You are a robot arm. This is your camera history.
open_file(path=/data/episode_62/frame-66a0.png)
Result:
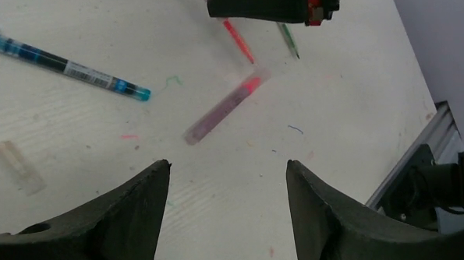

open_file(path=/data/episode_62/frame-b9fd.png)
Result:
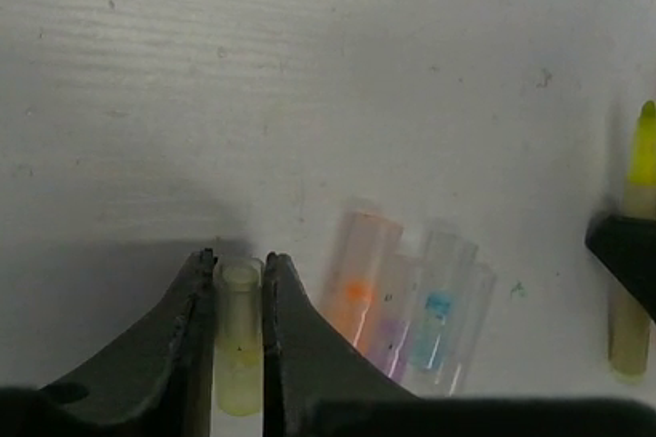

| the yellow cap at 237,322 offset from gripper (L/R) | Left: 0.002 m. |
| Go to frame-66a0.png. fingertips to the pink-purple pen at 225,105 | 0.131 m. |
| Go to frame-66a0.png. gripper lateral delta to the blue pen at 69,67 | Left: 0.108 m. |
